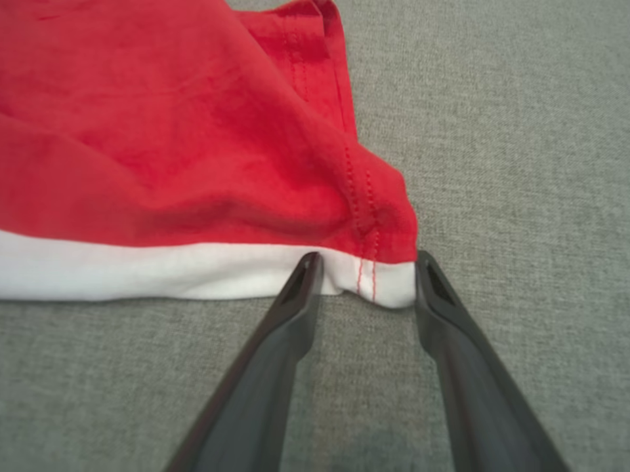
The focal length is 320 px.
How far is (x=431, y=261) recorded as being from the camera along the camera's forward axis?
0.092m

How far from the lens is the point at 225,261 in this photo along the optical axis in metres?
0.104

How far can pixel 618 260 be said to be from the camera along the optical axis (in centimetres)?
9.4

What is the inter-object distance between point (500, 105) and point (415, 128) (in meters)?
0.041

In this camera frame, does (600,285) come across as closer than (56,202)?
Yes

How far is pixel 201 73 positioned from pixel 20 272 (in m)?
0.086

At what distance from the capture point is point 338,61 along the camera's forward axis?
0.138m

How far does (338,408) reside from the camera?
8.7 cm

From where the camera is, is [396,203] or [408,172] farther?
[408,172]

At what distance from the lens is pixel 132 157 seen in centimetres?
11.7

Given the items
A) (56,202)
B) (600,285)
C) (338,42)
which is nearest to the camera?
(600,285)

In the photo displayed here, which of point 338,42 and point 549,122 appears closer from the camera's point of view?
point 549,122

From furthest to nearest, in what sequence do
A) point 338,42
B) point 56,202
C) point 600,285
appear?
point 338,42 > point 56,202 > point 600,285

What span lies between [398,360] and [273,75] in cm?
10.0

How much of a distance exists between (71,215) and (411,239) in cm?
10.8

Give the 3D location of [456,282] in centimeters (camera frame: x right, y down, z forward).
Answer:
(4.4, 1.4, 9.6)

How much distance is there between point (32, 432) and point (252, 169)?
97 millimetres

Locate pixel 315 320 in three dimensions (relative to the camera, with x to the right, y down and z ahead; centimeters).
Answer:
(0.1, 2.4, 9.1)

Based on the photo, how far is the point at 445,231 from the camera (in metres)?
0.103

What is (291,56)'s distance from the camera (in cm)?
13.5

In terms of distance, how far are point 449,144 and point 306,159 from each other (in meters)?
0.057

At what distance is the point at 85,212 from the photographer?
11.1 cm

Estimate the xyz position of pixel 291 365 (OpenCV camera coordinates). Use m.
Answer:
(-0.005, 0.031, 0.077)
